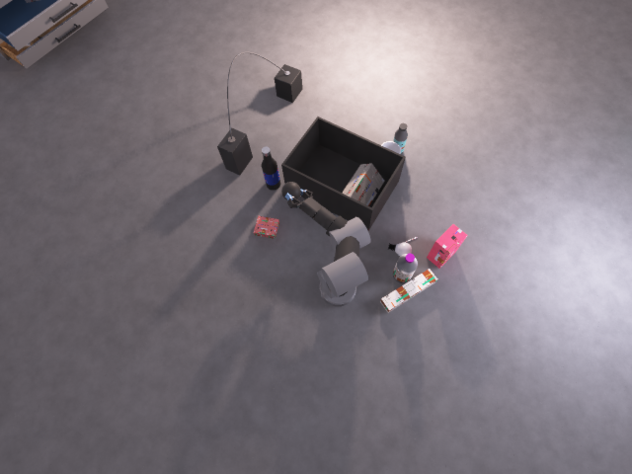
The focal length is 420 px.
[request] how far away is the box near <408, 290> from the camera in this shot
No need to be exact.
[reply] 1.5 metres
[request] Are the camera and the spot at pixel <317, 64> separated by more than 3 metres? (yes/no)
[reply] no
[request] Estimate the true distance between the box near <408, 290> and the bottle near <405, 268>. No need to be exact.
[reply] 0.1 metres
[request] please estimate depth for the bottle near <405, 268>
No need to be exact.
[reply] 1.4 metres
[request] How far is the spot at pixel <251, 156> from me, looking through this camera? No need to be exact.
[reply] 1.8 metres
